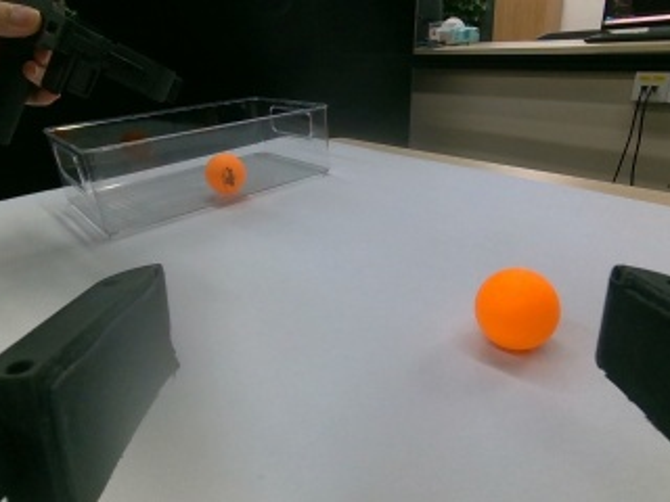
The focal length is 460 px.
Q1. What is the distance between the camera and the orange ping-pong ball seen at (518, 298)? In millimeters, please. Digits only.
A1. 209

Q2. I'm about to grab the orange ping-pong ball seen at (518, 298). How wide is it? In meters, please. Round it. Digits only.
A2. 0.04

